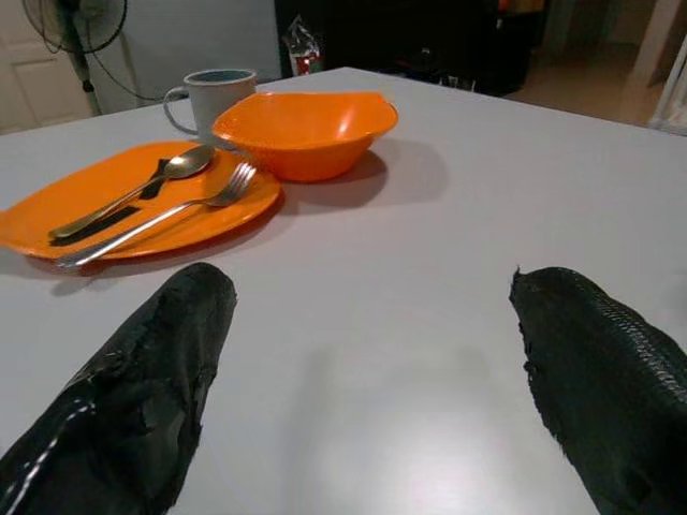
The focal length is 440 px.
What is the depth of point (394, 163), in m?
0.466
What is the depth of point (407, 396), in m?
0.217
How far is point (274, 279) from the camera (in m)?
0.305
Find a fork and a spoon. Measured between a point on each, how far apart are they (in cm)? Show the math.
Fork: pixel (232, 192), depth ≈ 39.3 cm
Spoon: pixel (185, 165), depth ≈ 44.2 cm
Offset in the image plane ≈ 7.0 cm
Depth offset = 44.2 - 39.3 = 4.9 cm
Distance = √(offset in the image plane² + depth offset²) = √(7.0² + 4.9²) = 8.5 cm
